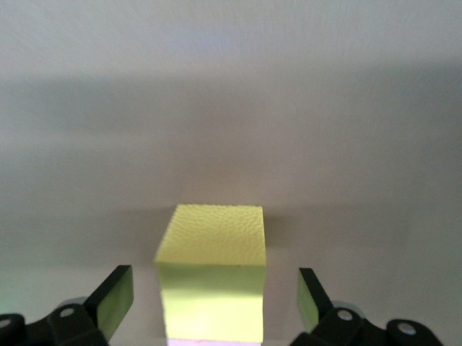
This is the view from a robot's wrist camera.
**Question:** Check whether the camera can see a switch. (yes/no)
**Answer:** No.

**Question:** Give the pixel coordinates of a yellow block.
**Answer:** [211, 277]

